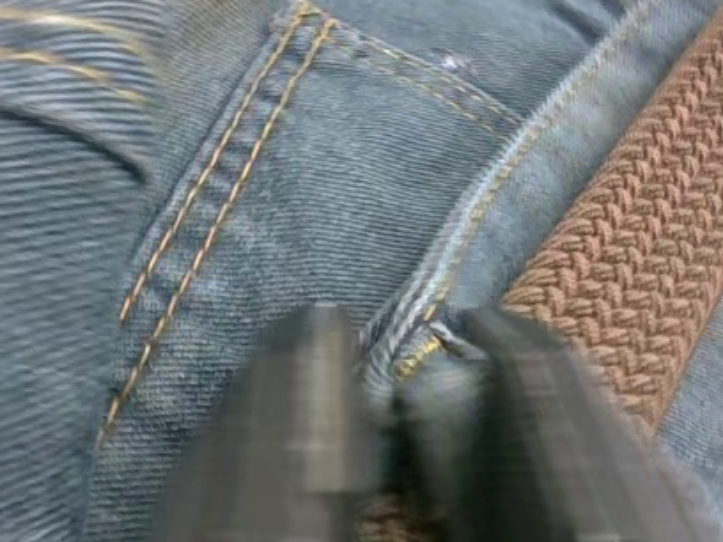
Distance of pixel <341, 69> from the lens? 12 cm
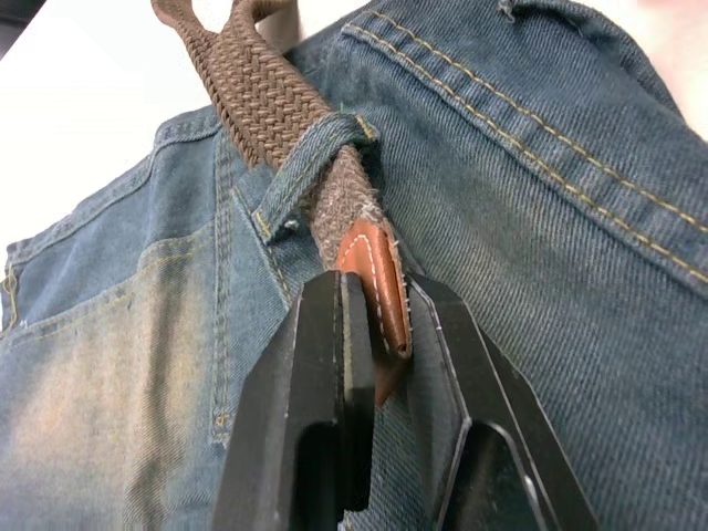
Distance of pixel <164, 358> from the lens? 16 cm
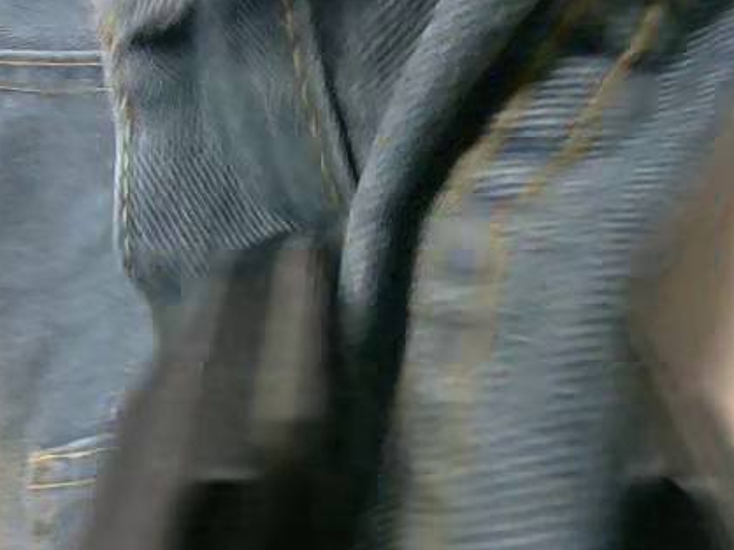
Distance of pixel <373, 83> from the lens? 8 cm
